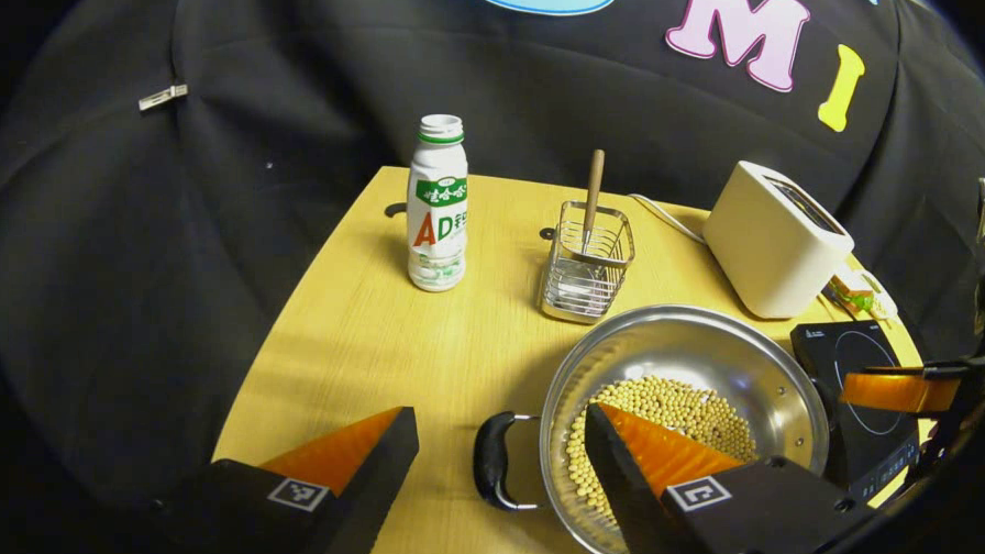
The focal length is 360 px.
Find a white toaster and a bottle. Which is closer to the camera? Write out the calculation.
White toaster: pixel (777, 241), depth ~ 36.6 cm
Bottle: pixel (440, 158), depth ~ 28.3 cm
Depths: 28.3 < 36.6
Closer: bottle
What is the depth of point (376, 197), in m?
0.51
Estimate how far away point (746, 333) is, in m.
0.28
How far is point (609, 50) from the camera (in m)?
0.52
